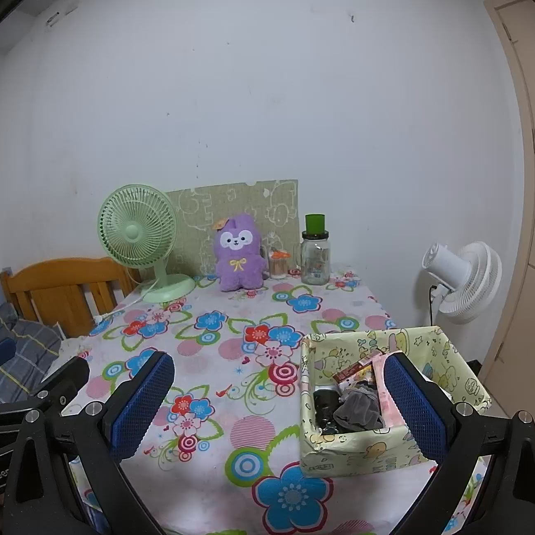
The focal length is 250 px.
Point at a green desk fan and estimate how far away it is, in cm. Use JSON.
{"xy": [137, 223], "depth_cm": 52.0}
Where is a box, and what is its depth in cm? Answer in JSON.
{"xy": [379, 450], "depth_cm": 17.2}
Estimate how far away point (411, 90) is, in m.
0.596
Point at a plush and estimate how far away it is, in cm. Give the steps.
Pixel: (240, 262)
Endpoints: (214, 254), (260, 250)
Size in the image = sqrt((260 - 214)^2 + (254 - 250)^2) = 46 px
Physical size: about 13.0 cm
Distance from the camera = focal length * physical size / size in the image = 250 * 13.0 / 46 = 70.7 cm
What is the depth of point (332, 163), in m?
0.705
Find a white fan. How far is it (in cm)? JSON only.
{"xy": [468, 275], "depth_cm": 63.9}
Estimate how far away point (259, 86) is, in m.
0.601
